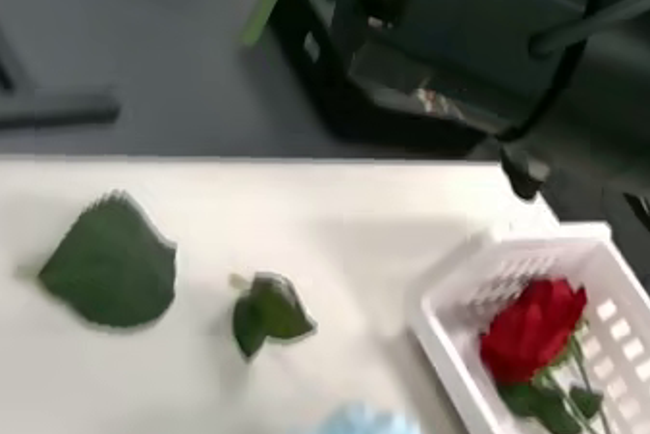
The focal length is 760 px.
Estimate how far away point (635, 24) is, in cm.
26.2
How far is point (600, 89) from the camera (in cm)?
26.6
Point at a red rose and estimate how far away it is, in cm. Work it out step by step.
Location: (541, 321)
Edges: (512, 305), (558, 355)
Apparent span = sqrt((558 - 512)^2 + (355 - 305)^2) = 68 px
Physical span ≈ 6.2 cm
Depth = focal length * physical span / apparent span = 760 * 6.2 / 68 = 69.3 cm
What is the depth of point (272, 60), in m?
2.346
